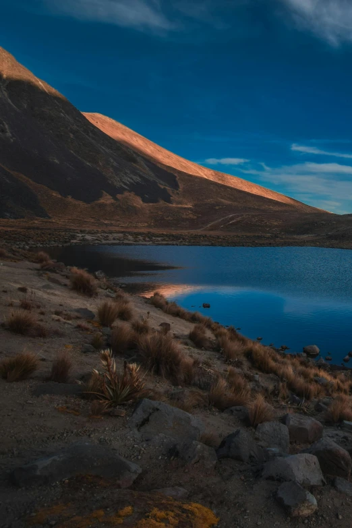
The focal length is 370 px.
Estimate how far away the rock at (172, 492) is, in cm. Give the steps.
Opposite edges: (154, 489), (188, 494)
Real size ≈ 33.8 cm
Apparent size = sqrt((188 - 154)^2 + (494 - 489)^2) = 34 px
Depth = focal length * real size / apparent size = 370 * 33.8 / 34 = 367.8 cm
